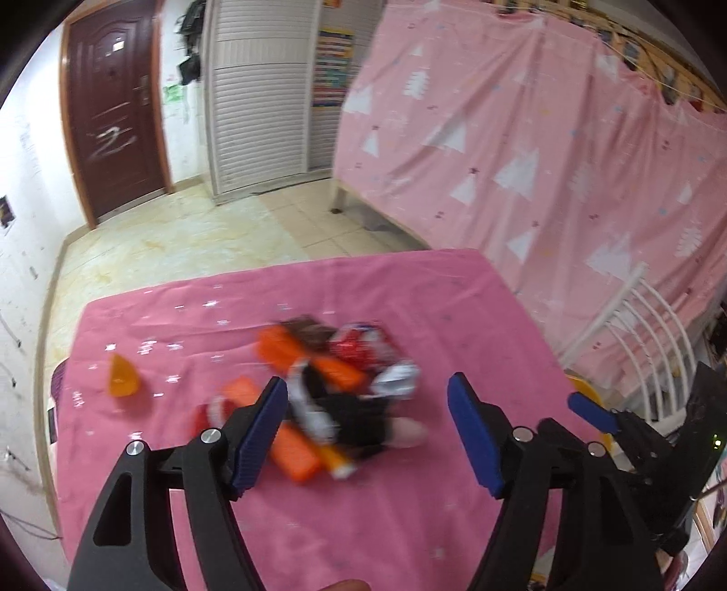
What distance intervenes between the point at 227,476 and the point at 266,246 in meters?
1.59

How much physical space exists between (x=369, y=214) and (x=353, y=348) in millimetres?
1650

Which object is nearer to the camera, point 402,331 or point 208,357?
point 208,357

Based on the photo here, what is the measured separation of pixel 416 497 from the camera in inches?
6.92

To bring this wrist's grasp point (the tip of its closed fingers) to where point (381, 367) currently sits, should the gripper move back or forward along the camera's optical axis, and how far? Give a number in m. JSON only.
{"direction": "forward", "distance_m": 0.095}

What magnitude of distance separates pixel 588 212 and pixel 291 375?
1159 millimetres

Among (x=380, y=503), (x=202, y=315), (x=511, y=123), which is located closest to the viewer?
(x=380, y=503)

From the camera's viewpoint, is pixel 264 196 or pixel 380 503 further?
pixel 264 196

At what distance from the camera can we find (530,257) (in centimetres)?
93.9

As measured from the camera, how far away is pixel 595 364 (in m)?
0.79

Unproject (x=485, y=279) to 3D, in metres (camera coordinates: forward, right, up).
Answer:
(0.359, 0.167, 0.042)

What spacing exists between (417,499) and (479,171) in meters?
1.19

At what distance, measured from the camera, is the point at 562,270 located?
2.886 feet

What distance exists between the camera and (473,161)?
1004mm

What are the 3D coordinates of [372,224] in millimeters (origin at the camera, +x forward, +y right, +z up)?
(1718, 45, 543)

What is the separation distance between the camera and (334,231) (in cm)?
167.8

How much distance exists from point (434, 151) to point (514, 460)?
132.3 centimetres

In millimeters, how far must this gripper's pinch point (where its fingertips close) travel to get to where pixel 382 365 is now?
97

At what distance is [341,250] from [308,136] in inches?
41.94

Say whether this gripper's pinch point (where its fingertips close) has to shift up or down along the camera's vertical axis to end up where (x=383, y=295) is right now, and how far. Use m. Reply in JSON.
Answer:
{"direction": "up", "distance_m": 0.051}

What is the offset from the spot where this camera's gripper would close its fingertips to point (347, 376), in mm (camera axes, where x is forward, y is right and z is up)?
(79, -13, -16)

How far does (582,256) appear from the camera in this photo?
838 millimetres

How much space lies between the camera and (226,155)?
1.53 metres

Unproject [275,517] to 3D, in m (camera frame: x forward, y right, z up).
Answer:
(0.151, -0.064, -0.148)

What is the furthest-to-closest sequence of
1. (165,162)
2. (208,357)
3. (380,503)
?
(165,162) > (208,357) > (380,503)

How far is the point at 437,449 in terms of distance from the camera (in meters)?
0.20
